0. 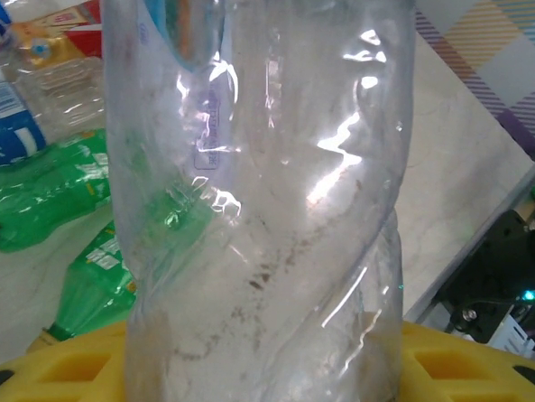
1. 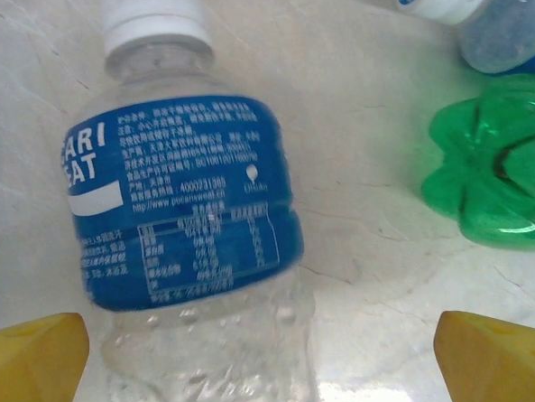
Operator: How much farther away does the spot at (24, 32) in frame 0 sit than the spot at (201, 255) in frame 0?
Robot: Roughly 21.7 centimeters farther from the camera.
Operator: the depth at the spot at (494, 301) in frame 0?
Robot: About 40.7 centimeters.
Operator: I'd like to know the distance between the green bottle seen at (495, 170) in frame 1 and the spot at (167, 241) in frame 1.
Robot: 10.5 centimeters or so.
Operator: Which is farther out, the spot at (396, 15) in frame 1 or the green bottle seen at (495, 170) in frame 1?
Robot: The more distant is the spot at (396, 15) in frame 1.
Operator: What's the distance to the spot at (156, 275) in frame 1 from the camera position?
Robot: 7.5 centimeters from the camera.
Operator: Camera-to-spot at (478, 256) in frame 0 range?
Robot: I'd estimate 42.7 centimeters.
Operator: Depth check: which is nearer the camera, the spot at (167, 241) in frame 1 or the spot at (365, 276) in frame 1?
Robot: The spot at (167, 241) in frame 1 sits closer.
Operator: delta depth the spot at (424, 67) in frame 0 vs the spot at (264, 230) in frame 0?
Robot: The spot at (424, 67) in frame 0 sits 50.3 centimeters further back.
